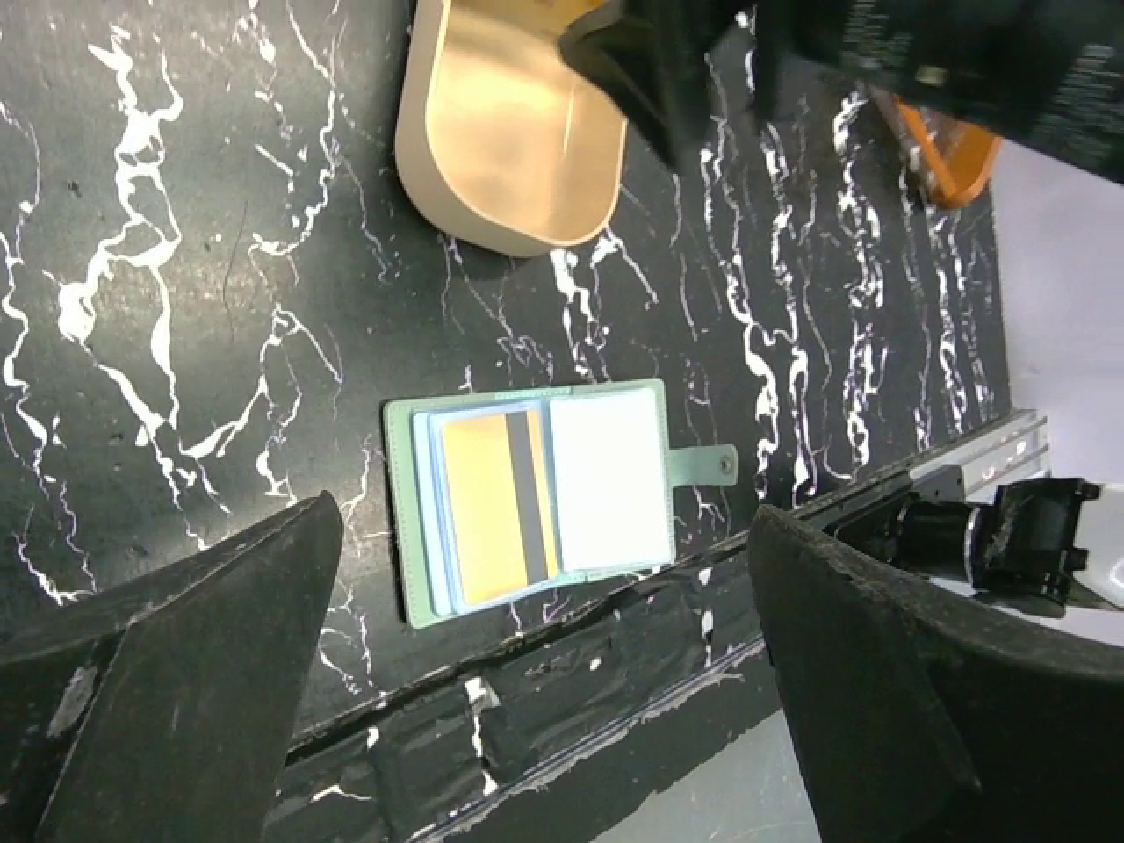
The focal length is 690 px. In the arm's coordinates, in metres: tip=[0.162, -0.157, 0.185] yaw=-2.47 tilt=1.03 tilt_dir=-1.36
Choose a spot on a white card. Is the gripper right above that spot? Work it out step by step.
White card: at (610, 483)
Spot straight below the gripper: (303, 472)
Error right in the image ~ 0.155 m
Error up in the image ~ -0.009 m
Image right, in the arm's axes = (cos(yaw), sin(yaw)) = (cos(-2.47), sin(-2.47)) = (-0.783, -0.622)
Image up, in the arm's axes = (-sin(yaw), cos(yaw)) = (0.622, -0.783)
Move = error right * image right + error up * image up = 0.155 * (-0.783, -0.622) + (-0.009) * (0.622, -0.783) = (-0.127, -0.089) m
New position = tip + move = (0.162, -0.157) + (-0.127, -0.089) = (0.035, -0.246) m
Distance to move = sqrt((-0.127)**2 + (-0.089)**2) = 0.155 m
Lined up (within 0.02 m)? 0.155 >= 0.02, so no
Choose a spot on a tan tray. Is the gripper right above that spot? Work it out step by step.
Tan tray: at (510, 144)
Spot straight below the gripper: (303, 472)
Error right in the image ~ 0.098 m
Error up in the image ~ 0.161 m
Image right, in the arm's axes = (cos(yaw), sin(yaw)) = (cos(-2.47), sin(-2.47)) = (-0.783, -0.622)
Image up, in the arm's axes = (-sin(yaw), cos(yaw)) = (0.622, -0.783)
Move = error right * image right + error up * image up = 0.098 * (-0.783, -0.622) + 0.161 * (0.622, -0.783) = (0.023, -0.187) m
New position = tip + move = (0.162, -0.157) + (0.023, -0.187) = (0.185, -0.344) m
Distance to move = sqrt(0.023**2 + (-0.187)**2) = 0.188 m
Lined up (within 0.02 m)? 0.188 >= 0.02, so no
